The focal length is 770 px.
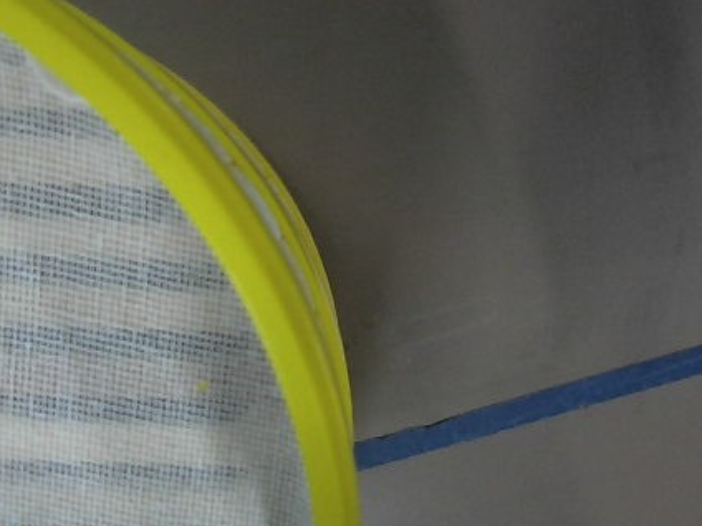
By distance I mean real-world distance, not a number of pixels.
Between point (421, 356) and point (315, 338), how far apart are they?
0.430 ft

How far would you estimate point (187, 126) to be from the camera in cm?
11.7

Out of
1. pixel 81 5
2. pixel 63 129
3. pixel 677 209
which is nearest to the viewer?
pixel 63 129

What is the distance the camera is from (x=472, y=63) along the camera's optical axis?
23.4 centimetres

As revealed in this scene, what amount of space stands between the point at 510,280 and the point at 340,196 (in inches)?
2.39

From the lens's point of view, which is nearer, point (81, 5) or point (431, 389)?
point (81, 5)

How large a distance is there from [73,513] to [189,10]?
14.3cm

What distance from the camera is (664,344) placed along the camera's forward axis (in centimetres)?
25.4

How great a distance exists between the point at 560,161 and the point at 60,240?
0.509 feet

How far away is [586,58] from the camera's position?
0.24 meters

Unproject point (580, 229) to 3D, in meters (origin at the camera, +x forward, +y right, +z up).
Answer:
(0.245, 0.072, 0.011)

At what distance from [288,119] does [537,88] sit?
75mm

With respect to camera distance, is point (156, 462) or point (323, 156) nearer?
point (156, 462)

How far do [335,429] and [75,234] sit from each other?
63 mm

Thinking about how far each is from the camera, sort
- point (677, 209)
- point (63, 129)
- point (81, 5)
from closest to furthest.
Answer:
point (63, 129), point (81, 5), point (677, 209)

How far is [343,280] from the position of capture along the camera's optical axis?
0.795ft

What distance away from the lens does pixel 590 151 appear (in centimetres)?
24.1

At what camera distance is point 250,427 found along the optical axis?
0.15 meters

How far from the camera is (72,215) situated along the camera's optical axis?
0.478ft

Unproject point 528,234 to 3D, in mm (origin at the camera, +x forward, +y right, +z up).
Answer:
(244, 56, 9)

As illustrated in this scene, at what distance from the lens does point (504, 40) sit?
234 mm

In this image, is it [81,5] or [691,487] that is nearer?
[81,5]

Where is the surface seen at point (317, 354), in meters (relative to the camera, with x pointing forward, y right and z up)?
(0.121, -0.005, -0.014)
